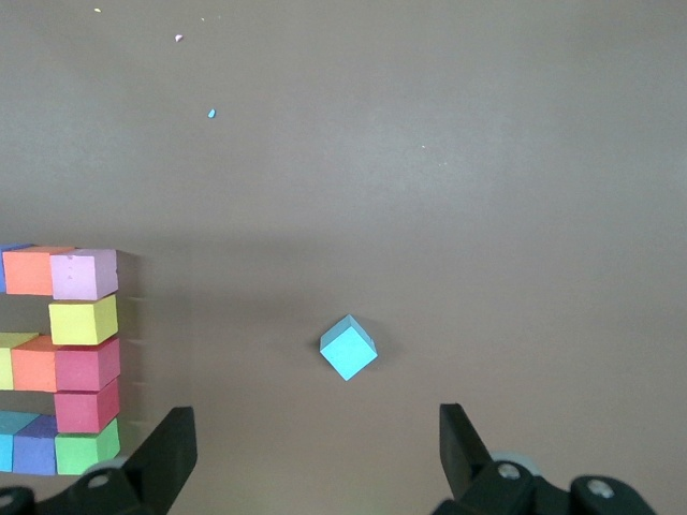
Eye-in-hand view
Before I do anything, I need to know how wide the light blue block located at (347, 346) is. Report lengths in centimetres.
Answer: 6.7 centimetres
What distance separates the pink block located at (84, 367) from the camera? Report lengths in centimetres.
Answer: 58.2 centimetres
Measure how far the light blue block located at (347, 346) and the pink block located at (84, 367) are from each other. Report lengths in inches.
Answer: 14.7 inches
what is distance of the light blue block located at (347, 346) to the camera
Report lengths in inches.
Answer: 22.9 inches
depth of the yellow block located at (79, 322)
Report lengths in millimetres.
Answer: 570 millimetres
